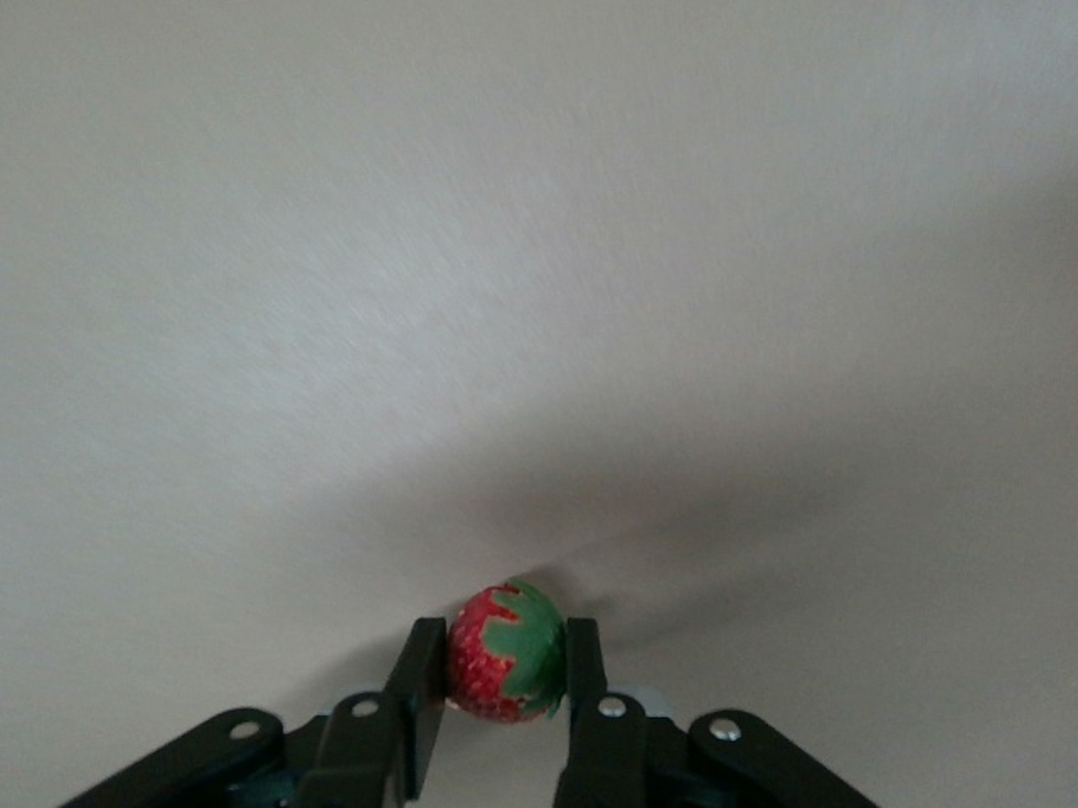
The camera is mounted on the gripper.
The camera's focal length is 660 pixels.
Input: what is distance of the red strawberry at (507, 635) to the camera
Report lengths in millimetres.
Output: Close to 142 mm.
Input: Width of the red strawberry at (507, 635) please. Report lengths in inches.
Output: It measures about 1.0 in.
